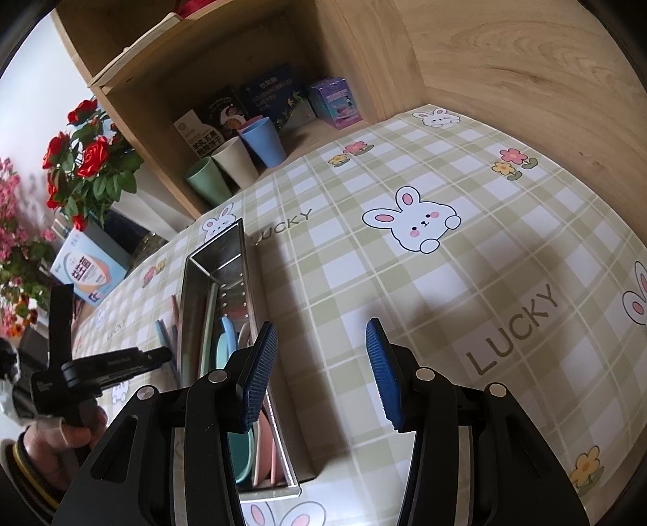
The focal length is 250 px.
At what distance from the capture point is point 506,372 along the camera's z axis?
12.0cm

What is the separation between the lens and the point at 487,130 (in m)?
0.28

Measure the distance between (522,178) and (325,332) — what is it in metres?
0.28

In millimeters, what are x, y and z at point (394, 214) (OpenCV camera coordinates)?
(78, -57, 249)

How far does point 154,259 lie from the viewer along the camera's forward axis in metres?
0.47

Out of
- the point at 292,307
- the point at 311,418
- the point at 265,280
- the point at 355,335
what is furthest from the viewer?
the point at 265,280

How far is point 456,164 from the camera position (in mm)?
257

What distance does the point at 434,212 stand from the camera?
22.7 centimetres

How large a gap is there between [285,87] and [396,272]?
24.82 inches

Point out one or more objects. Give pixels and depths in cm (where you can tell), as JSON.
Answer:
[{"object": "tray", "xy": [242, 259], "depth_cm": 23.8}, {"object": "flower pot", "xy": [88, 161]}, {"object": "wooden wall", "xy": [525, 80]}]

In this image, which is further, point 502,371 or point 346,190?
point 346,190

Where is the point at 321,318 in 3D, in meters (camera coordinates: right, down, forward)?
(0.002, 0.042, 0.209)

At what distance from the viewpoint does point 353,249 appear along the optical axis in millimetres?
242

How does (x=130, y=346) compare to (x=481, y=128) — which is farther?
(x=130, y=346)

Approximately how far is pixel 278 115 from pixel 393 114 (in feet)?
1.13

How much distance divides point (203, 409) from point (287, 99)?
2.398ft

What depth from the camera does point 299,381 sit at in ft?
0.59

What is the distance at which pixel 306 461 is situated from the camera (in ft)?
0.43
